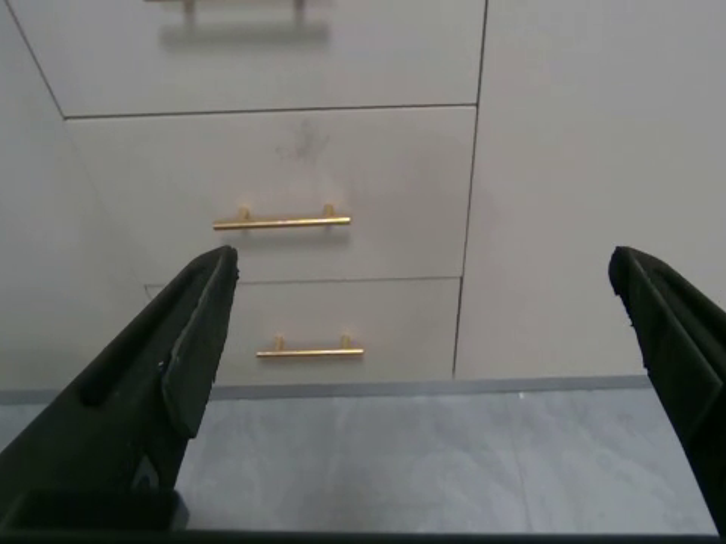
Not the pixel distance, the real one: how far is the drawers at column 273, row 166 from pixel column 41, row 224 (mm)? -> 297 millimeters.
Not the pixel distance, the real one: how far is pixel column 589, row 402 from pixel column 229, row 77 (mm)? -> 747 millimeters.
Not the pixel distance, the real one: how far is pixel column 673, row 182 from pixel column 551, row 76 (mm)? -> 200 millimeters.
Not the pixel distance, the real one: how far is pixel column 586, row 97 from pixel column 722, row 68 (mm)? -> 125 millimeters.
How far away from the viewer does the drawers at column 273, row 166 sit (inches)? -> 21.0 inches.
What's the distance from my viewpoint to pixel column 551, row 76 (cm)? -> 45.5 centimeters.
